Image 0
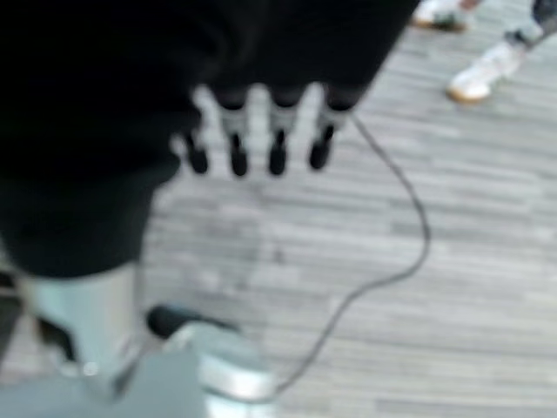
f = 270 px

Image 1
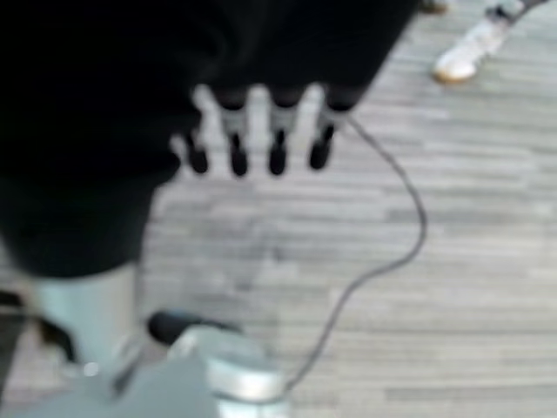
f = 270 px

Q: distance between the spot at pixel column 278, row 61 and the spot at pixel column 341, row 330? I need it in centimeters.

57.6 cm

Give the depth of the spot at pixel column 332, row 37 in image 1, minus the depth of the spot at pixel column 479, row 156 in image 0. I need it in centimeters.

-73.4 cm

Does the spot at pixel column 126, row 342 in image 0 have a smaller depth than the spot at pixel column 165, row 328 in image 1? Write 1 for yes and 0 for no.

1

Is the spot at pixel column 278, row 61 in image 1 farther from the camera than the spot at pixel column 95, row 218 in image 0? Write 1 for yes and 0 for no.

0

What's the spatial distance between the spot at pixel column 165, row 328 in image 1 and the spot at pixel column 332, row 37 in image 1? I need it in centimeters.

54.2 cm

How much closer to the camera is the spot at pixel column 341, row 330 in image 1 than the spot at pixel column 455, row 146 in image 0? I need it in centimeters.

25.2 cm

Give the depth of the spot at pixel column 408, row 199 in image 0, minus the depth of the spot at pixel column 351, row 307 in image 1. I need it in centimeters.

14.2 cm

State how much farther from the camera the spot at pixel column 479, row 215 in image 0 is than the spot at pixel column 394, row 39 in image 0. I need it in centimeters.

64.9 cm

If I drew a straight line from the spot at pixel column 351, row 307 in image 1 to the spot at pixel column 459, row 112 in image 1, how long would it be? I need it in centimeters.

70.9 cm

